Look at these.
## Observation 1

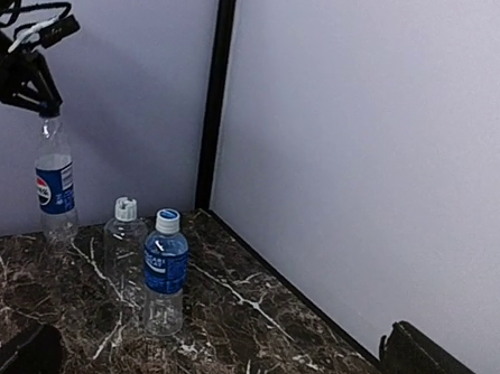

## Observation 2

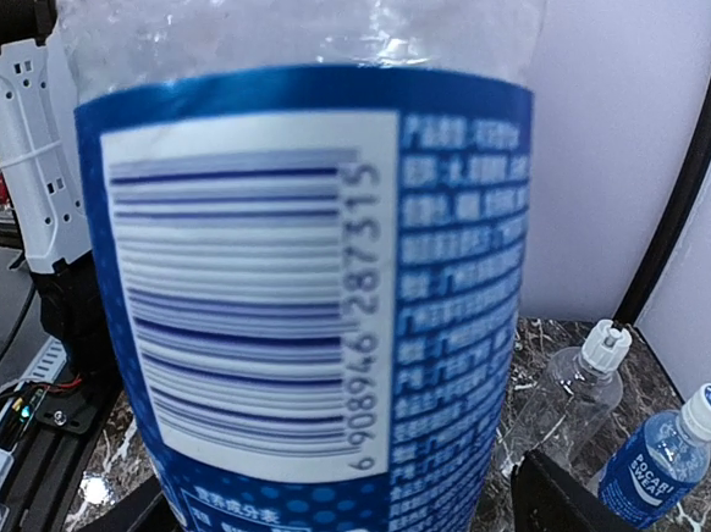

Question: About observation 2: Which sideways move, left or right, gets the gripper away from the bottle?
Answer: left

